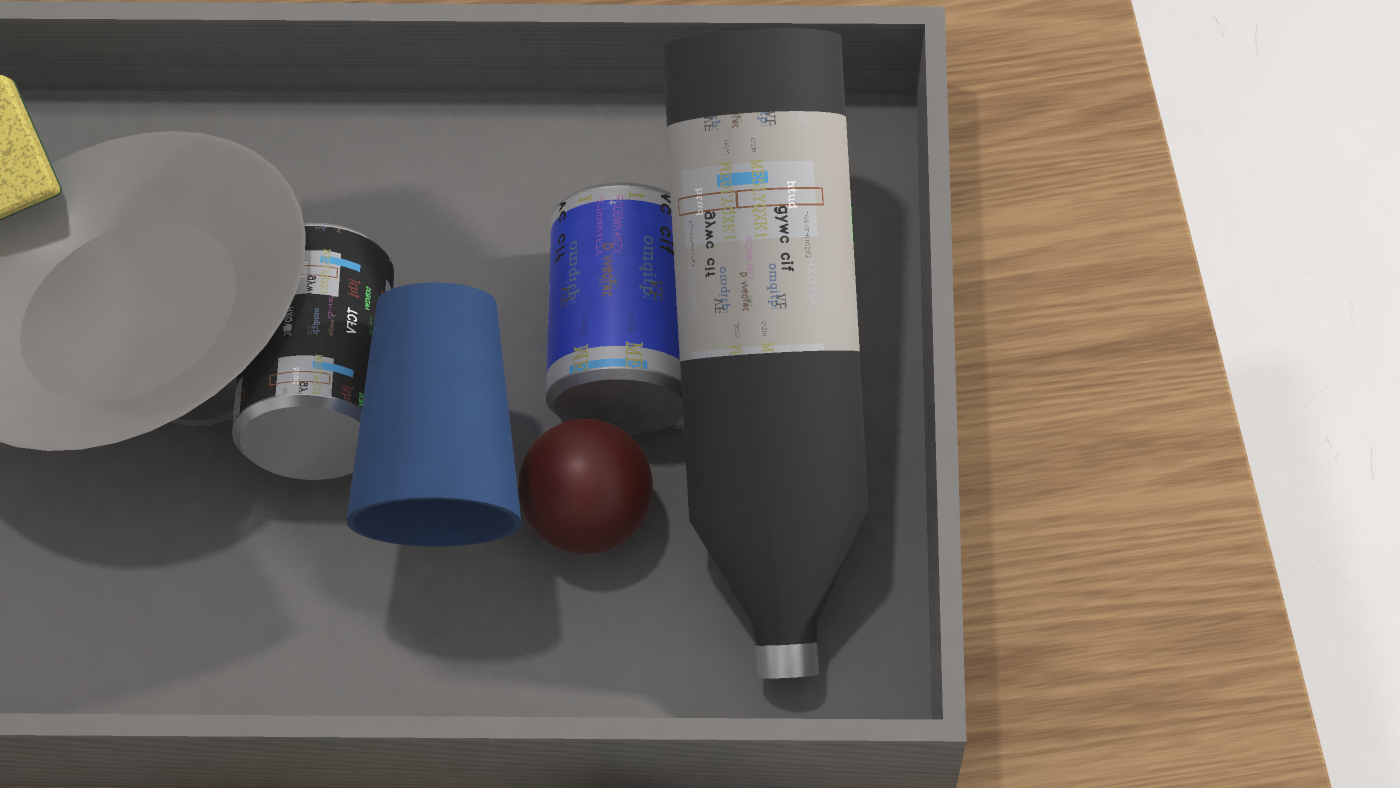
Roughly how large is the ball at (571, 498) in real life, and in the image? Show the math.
Physical size ≈ 6.5 cm
Opposite edges: (537, 533), (632, 438)
Size in pixels = √((632 - 537)² + (533 - 438)²) = 134 px
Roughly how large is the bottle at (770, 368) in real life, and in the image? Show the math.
Physical size ≈ 31.2 cm
Opposite edges: (751, 29), (788, 677)
Size in pixels = √((788 - 751)² + (677 - 29)²) = 649 px
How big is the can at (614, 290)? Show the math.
Physical size ≈ 12.1 cm
Opposite edges: (614, 183), (614, 424)
Size in pixels = 424 - 183 = 241 px
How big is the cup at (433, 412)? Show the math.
Physical size ≈ 13.1 cm
Opposite edges: (433, 283), (433, 546)
Size in pixels = 546 - 283 = 263 px
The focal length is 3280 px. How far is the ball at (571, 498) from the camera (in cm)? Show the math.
Depth = focal length × physical size / size in pixels = 3280 × 6.5 / 134 = 159.1 cm
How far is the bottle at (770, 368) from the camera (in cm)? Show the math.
Depth = focal length × physical size / size in pixels = 3280 × 31.2 / 649 = 157.7 cm
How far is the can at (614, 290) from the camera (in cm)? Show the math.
Depth = focal length × physical size / size in pixels = 3280 × 12.1 / 241 = 164.7 cm
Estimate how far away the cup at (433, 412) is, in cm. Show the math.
Depth = focal length × physical size / size in pixels = 3280 × 13.1 / 263 = 163.4 cm
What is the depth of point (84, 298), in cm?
165.1
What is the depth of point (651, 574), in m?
1.637
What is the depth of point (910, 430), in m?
1.671
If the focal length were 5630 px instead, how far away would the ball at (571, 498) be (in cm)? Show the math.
Depth = focal length × physical size / size in pixels = 5630 × 6.5 / 134 = 273.1 cm
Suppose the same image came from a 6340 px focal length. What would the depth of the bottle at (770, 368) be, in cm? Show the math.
Depth = focal length × physical size / size in pixels = 6340 × 31.2 / 649 = 304.8 cm
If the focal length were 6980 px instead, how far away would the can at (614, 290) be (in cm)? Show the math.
Depth = focal length × physical size / size in pixels = 6980 × 12.1 / 241 = 350.4 cm
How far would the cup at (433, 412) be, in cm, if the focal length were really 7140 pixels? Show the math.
Depth = focal length × physical size / size in pixels = 7140 × 13.1 / 263 = 355.6 cm
